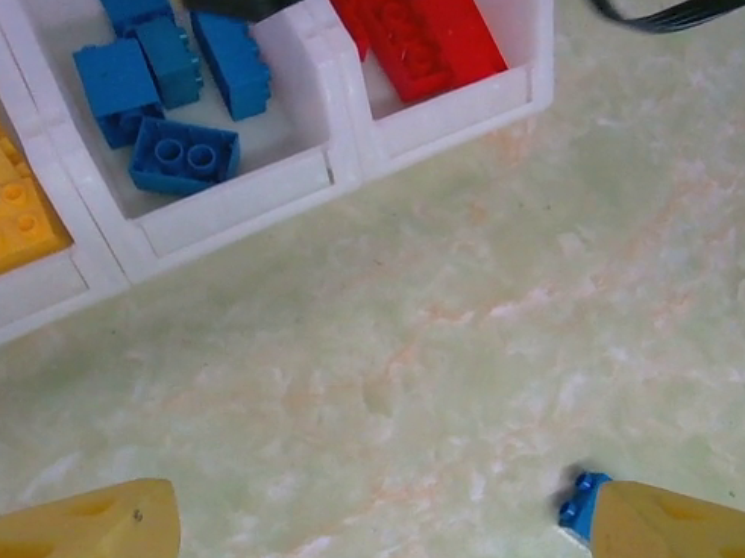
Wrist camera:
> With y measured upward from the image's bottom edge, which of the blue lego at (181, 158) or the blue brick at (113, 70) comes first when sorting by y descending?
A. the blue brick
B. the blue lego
A. the blue brick
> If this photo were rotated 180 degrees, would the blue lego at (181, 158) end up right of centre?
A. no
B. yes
B. yes
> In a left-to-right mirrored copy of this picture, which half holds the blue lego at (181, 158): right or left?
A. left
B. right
B. right
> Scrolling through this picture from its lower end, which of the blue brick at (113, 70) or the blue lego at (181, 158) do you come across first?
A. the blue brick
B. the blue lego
B. the blue lego
